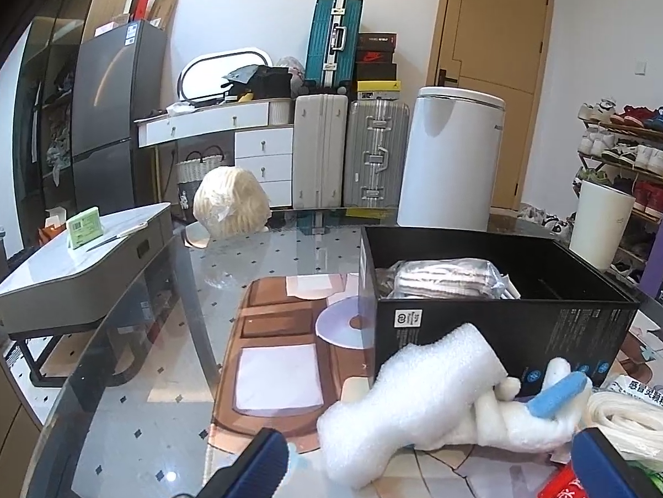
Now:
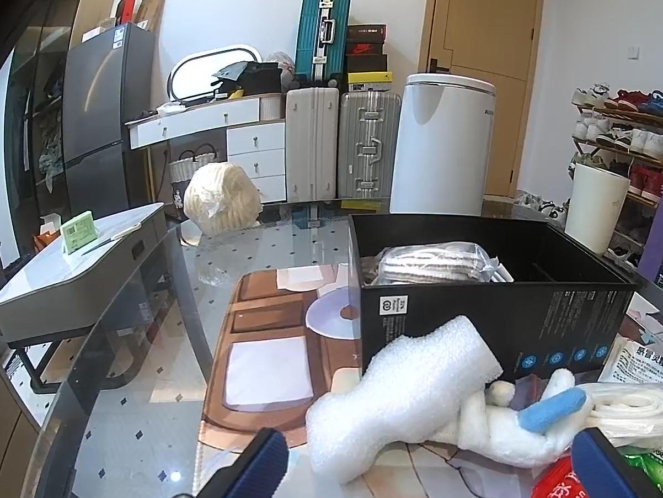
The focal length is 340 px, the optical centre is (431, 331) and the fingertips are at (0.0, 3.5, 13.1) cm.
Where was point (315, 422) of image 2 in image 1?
[327, 429]
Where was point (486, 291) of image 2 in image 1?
[495, 305]
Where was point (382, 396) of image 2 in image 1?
[394, 403]
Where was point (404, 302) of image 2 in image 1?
[418, 316]
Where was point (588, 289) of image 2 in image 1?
[593, 307]
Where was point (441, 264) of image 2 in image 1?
[454, 279]
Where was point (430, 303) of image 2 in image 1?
[441, 316]
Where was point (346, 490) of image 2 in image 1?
[358, 496]
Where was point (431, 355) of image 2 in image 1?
[441, 362]
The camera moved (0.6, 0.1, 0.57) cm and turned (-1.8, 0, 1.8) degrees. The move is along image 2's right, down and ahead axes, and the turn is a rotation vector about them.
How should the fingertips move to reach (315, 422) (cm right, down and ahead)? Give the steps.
Match in image 1: (327, 429)
Lens distortion: too large to triangulate
Depth ≈ 14.3 cm
Right of the camera ≈ -5.2 cm
Down from the camera ≈ 4.1 cm
Offset = (right, down, depth) - fingertips = (-5.2, 4.1, 14.3) - (0.0, 3.5, 13.1) = (-5.2, 0.6, 1.2) cm
If I closed now, would that point be between the fingertips? no
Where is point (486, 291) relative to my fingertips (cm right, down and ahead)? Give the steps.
Match in image 1: (495, 305)
Lens distortion: small
Without the rotation = (495, 305) rotated by (1.8, 0, -1.8) degrees = (494, 292)
Parallax in x = 494 - 486 = 8 px, too small to triangulate
Depth ≈ 16.4 cm
Right of the camera = (x - centre x) * depth / focal length = (486 - 431) * 16.4 / 340 = 2.7 cm
Down from the camera = (y - centre y) * depth / focal length = (291 - 331) * 16.4 / 340 = -1.9 cm
Offset = (right, down, depth) - fingertips = (2.7, -1.9, 16.4) - (0.0, 3.5, 13.1) = (2.7, -5.4, 3.3) cm
If I closed now, would that point be between the fingertips? no
